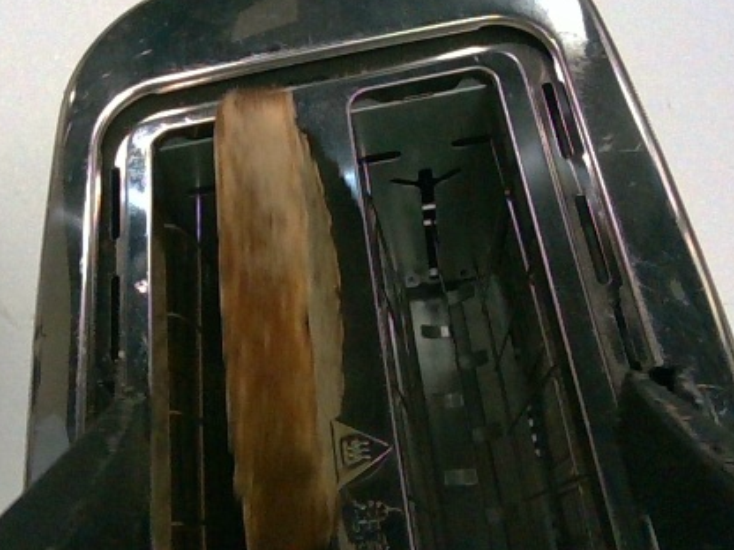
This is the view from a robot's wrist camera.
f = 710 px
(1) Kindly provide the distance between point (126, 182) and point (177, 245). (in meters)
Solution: About 0.021 m
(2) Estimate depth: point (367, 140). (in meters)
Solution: About 0.196 m
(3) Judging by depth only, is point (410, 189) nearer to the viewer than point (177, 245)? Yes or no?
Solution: No
